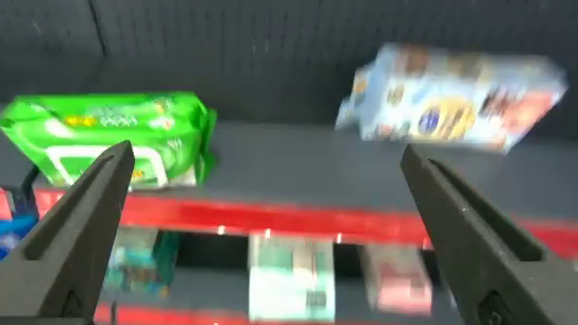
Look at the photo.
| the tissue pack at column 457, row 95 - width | 12 cm |
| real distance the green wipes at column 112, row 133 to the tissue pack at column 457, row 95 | 39 cm |
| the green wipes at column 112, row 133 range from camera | 34 cm |
